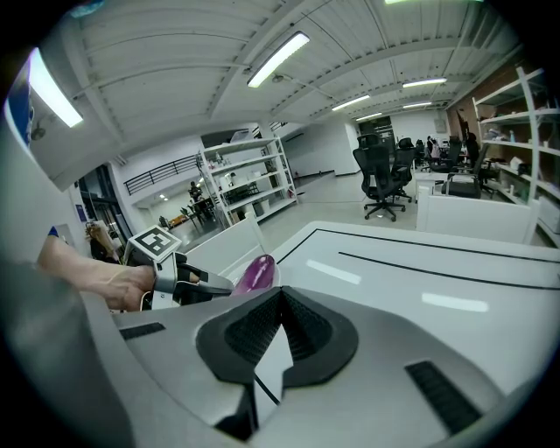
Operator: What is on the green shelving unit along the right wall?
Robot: The shelving unit is white, not green; it holds assorted items.
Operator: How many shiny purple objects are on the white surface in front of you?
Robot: There is one shiny purple object.
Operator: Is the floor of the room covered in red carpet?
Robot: No, the floor is not covered in red carpet.
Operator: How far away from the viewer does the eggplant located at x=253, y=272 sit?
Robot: By my estimate, the eggplant located at x=253, y=272 is 0.7 feet from the camera.
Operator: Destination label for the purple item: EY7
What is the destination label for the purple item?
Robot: The destination label for the purple item is EY7.
